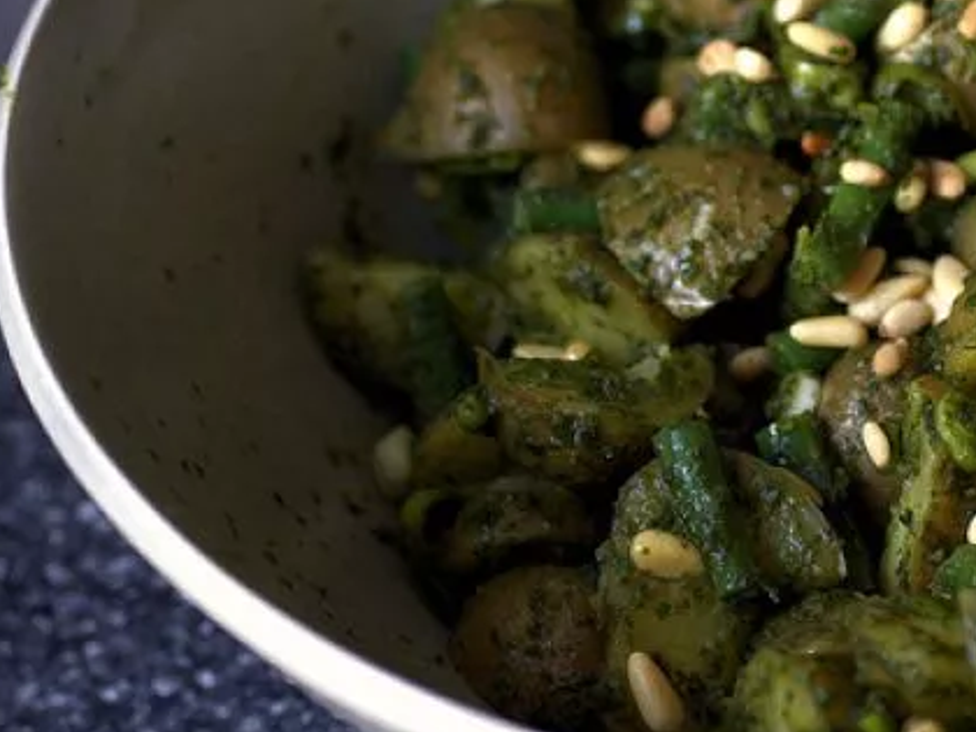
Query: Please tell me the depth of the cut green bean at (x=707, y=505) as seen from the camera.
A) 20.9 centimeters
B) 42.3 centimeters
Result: B
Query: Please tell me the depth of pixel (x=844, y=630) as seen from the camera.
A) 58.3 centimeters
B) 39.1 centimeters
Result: B
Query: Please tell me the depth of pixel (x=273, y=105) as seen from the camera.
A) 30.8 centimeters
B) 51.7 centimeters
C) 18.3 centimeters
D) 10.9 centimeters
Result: B
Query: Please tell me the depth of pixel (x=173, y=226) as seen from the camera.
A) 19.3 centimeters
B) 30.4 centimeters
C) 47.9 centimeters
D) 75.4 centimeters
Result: C
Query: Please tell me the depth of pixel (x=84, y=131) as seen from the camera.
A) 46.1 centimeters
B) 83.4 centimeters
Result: A
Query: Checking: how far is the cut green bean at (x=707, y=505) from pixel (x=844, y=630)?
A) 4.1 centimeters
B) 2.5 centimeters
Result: A
